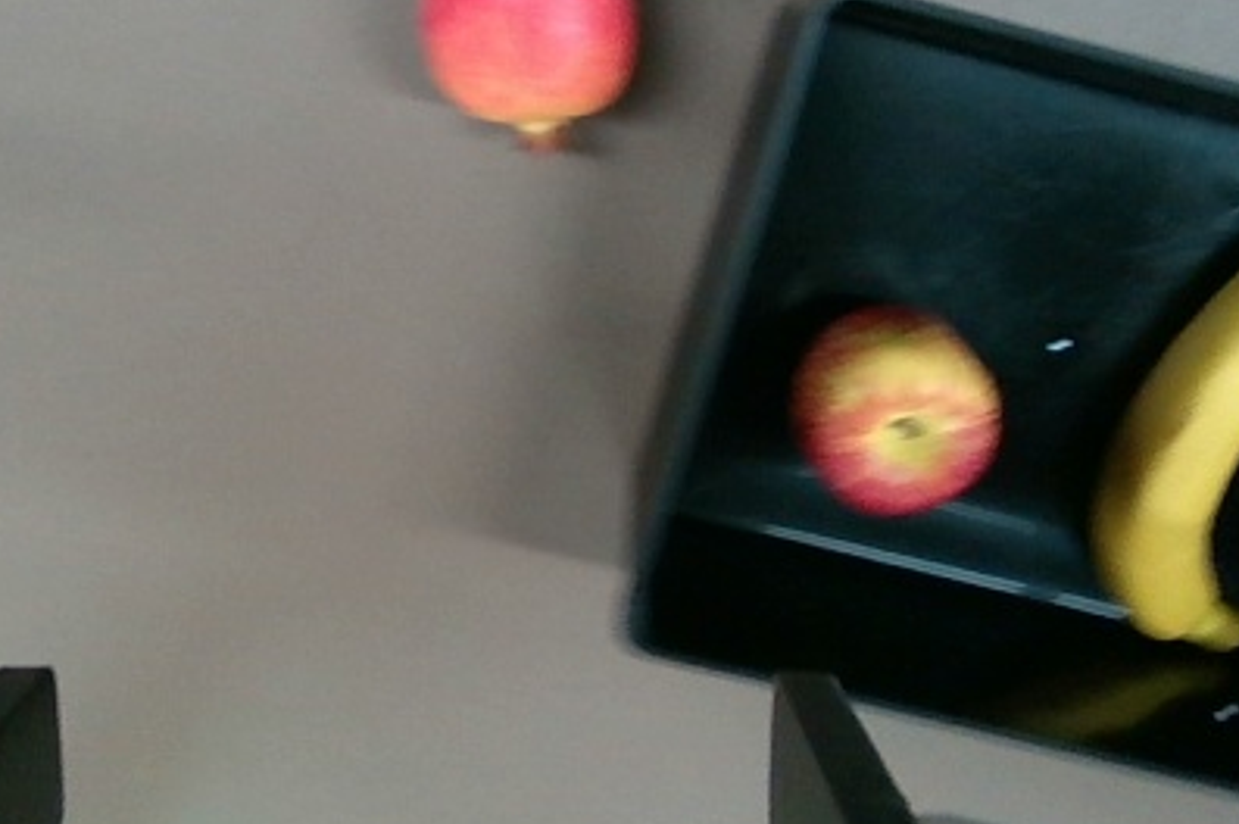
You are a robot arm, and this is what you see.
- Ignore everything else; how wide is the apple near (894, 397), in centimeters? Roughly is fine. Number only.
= 7
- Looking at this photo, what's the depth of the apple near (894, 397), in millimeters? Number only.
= 433
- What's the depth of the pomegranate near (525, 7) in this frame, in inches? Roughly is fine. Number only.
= 16
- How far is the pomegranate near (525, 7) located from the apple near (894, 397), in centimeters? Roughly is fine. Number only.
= 19
